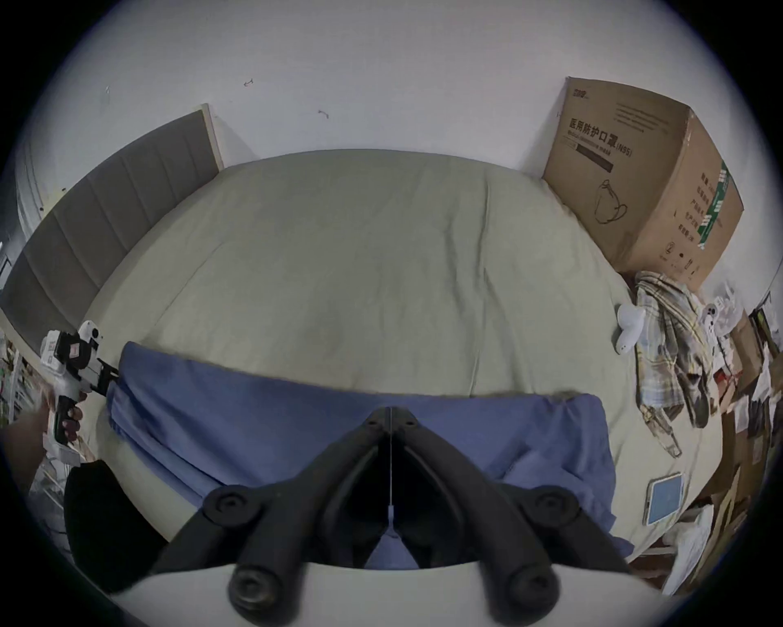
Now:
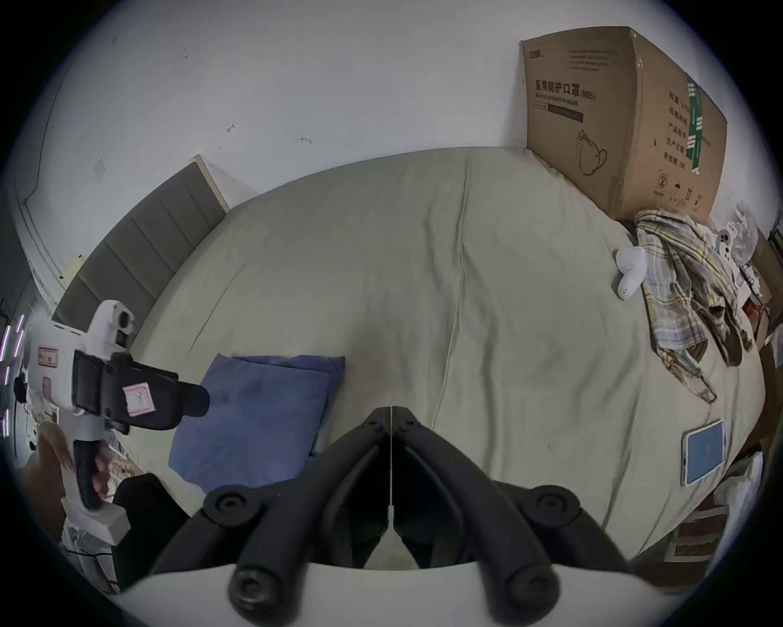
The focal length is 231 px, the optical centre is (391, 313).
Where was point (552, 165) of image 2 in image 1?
[564, 203]
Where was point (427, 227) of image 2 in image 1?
[447, 239]
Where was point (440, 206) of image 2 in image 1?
[460, 219]
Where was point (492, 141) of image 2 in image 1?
[510, 163]
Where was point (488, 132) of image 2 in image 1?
[509, 154]
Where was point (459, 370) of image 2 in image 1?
[478, 405]
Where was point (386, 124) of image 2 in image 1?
[412, 119]
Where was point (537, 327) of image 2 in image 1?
[549, 369]
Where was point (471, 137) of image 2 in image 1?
[491, 154]
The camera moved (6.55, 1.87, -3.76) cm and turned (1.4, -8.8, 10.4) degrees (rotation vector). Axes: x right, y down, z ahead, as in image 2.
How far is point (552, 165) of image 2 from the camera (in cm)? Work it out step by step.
In image 1: (564, 203)
Lens distortion: too large to triangulate
Estimated depth: about 55.6 cm
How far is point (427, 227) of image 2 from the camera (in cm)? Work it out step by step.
In image 1: (447, 239)
Lens distortion: small
Without the rotation = (447, 239) rotated by (-1.4, 8.8, -10.4) degrees = (471, 229)
Disparity in x = 471 - 427 = 44 px
Pixels from centre = 471 - 391 = 80 px
Depth = (focal length * move right - pixels from centre * move ahead) / disparity = (231 * 6.55 - 80 * (-3.76)) / 44 = (1513.05 - (-300.8)) / 44 = 1813.85 / 44 = 41.2 cm
